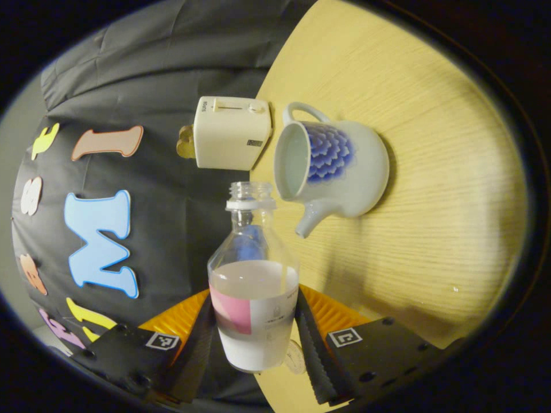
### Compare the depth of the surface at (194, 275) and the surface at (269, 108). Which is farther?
The surface at (194, 275).

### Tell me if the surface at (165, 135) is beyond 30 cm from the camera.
Yes.

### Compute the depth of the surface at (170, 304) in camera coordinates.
About 41 cm.

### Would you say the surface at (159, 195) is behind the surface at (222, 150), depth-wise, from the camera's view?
Yes.

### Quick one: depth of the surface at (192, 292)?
About 45 cm.

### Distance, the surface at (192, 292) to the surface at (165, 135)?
About 59 cm.

